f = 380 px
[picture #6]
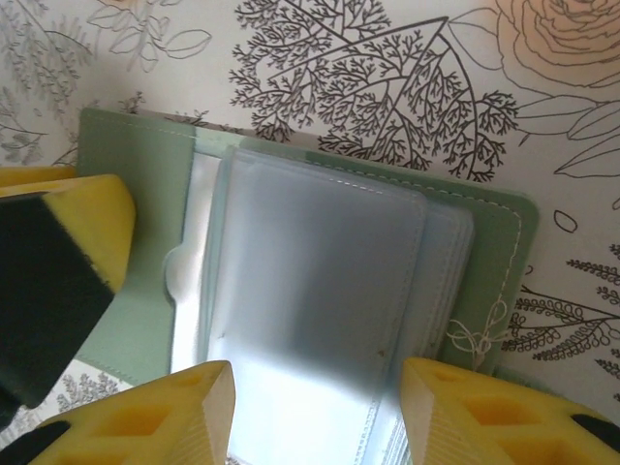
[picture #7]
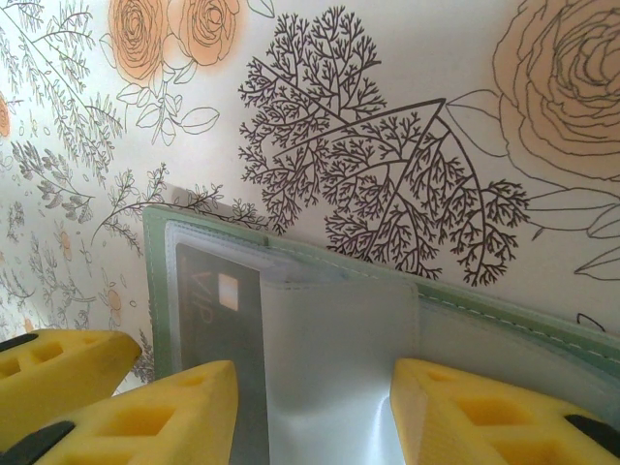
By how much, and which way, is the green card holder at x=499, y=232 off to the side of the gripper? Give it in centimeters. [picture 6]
4.1 centimetres right

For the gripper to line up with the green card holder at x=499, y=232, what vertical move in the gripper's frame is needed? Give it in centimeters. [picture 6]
3.5 centimetres up

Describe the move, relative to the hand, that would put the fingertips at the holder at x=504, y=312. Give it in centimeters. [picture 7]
3.9 centimetres right, 2.3 centimetres up, 0.5 centimetres back

